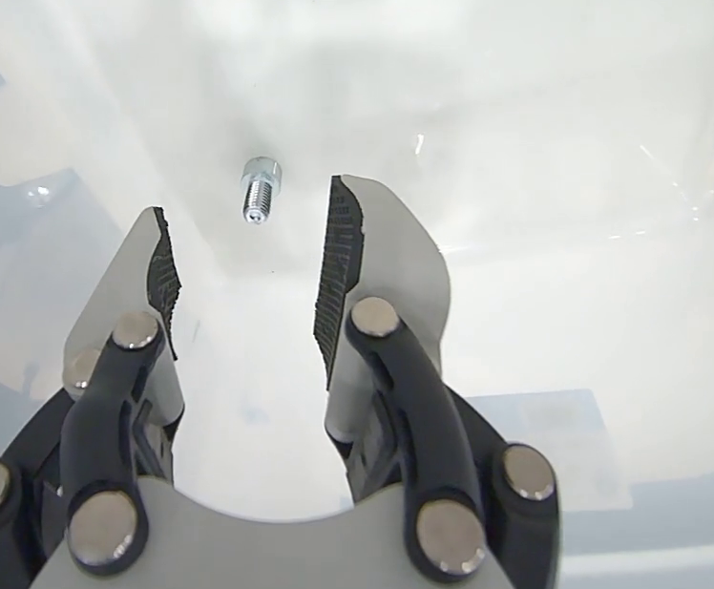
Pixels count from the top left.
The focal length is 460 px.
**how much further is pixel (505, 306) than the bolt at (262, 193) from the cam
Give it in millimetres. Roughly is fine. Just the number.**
41

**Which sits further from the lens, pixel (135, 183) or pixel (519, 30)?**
pixel (135, 183)

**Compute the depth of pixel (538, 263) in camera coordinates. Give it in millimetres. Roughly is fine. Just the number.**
180

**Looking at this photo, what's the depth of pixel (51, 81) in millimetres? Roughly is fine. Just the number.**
109

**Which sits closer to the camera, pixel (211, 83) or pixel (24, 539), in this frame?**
pixel (24, 539)

